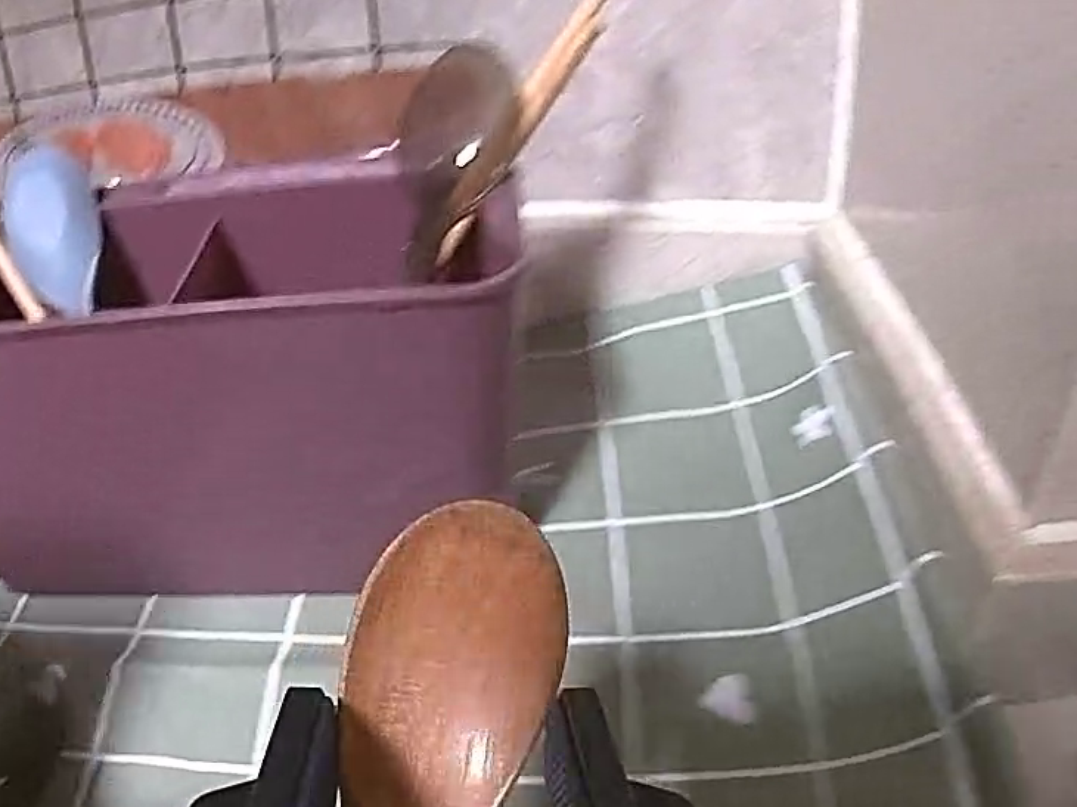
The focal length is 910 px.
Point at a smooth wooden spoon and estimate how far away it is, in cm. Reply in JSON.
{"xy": [459, 639], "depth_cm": 12.3}
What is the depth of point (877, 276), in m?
0.30
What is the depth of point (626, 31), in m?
0.31
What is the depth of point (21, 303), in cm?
27.2
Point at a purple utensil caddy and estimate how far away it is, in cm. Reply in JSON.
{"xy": [254, 406], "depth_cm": 23.2}
